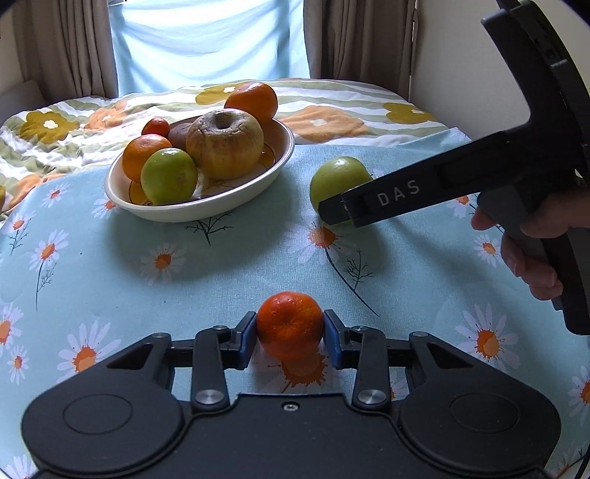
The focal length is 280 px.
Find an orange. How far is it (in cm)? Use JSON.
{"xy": [290, 320], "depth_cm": 12.9}
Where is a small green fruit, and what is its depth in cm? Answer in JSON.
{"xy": [169, 173], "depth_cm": 20.5}
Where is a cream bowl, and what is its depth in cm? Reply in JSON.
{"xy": [212, 200], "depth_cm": 19.4}
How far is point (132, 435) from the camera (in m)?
0.04
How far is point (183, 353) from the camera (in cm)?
9.5
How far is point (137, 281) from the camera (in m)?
0.19
